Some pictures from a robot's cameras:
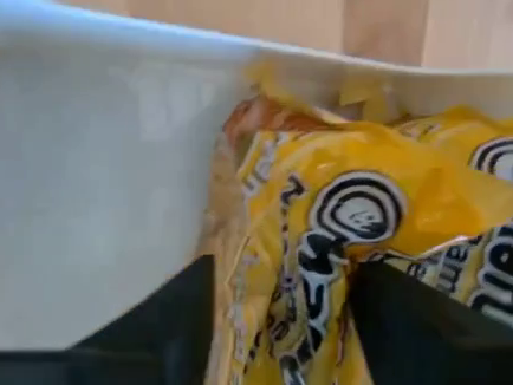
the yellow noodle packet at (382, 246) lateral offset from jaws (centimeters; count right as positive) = +2.1
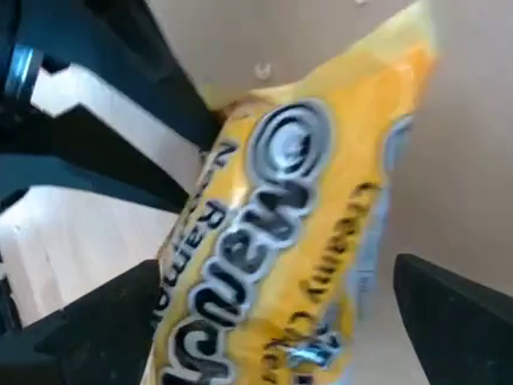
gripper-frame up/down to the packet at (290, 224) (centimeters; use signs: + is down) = -2.1
